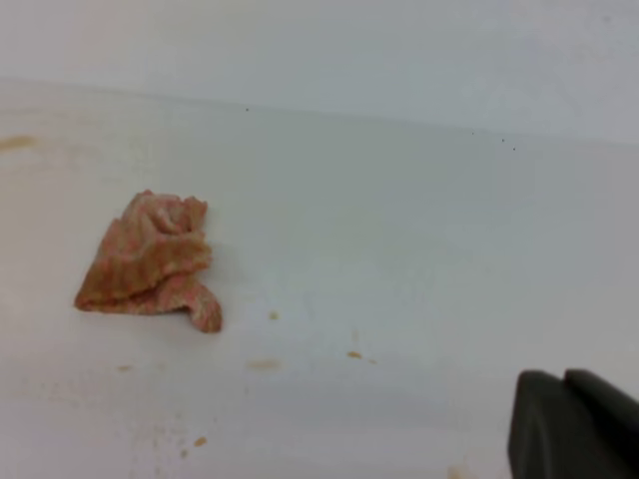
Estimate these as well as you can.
(1) The spot at pixel (65, 45): how much farther than the spot at pixel (319, 232) in m? Tell me briefly.
Solution: 0.145m behind.
(2) How far away does the spot at pixel (546, 76) sit from the point where this was shot in m? Tell me briefly.
Solution: About 0.566m.
(3) What is the true 3D distance from the spot at pixel (601, 304) to the spot at pixel (32, 70) in m? Tell me briefly.
Solution: 0.534m
(4) Give me the depth of the spot at pixel (128, 357). Answer in m. Answer in a sentence.
Solution: The depth is 0.316m.
(5) Relative to the camera, is the spot at pixel (32, 70) farther off than the spot at pixel (601, 304)? (yes/no)
Solution: yes
